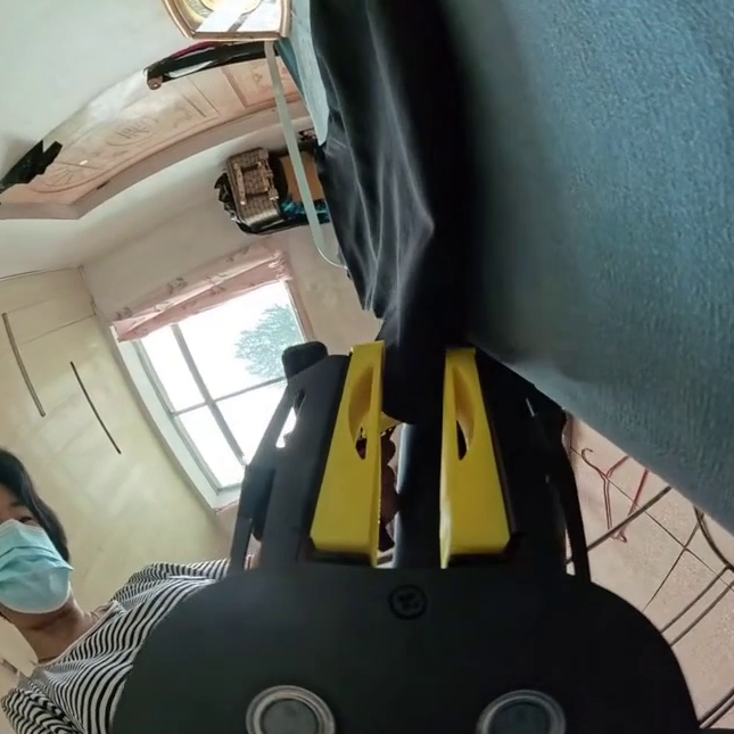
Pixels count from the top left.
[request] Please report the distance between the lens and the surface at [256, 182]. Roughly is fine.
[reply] 7 feet
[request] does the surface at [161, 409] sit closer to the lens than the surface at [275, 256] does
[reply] no
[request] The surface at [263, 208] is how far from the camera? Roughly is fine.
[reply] 8 feet
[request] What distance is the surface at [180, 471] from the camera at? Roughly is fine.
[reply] 14 feet
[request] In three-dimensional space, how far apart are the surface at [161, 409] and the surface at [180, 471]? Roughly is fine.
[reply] 3 feet
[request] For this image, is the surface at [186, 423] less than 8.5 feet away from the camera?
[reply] no
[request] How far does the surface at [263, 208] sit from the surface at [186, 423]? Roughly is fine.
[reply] 11 feet
